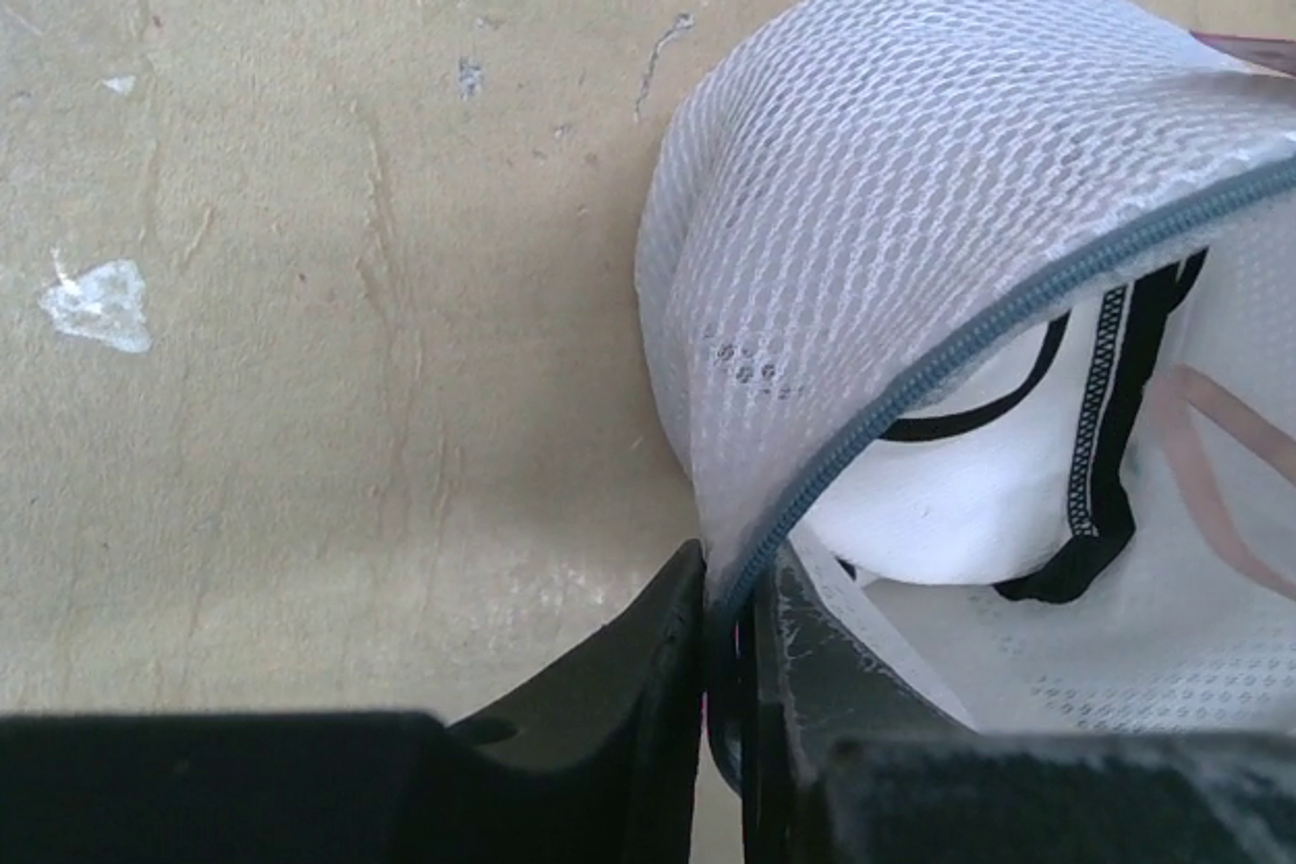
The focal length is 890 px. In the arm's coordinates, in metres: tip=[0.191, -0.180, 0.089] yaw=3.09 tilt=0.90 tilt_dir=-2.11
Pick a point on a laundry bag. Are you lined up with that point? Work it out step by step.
Laundry bag: pixel (1000, 212)
Where the gripper would land, going straight down: (577, 483)
Offset right in the picture ≈ 0.009 m
Offset up in the picture ≈ 0.051 m
Picture right, in the arm's axes = (cos(yaw), sin(yaw)) = (cos(3.09), sin(3.09)) = (-0.999, 0.052)
Picture up, in the arm's axes = (-sin(yaw), cos(yaw)) = (-0.052, -0.999)
Move = offset right · picture right + offset up · picture up = 0.009 · (-0.999, 0.052) + 0.051 · (-0.052, -0.999) = (-0.012, -0.050) m
New position = tip + move = (0.191, -0.180) + (-0.012, -0.050) = (0.179, -0.230) m
Distance to move = √((-0.012)² + (-0.050)²) = 0.051 m
Lined up (within 0.02 m)? 0.051 ≥ 0.02, so no
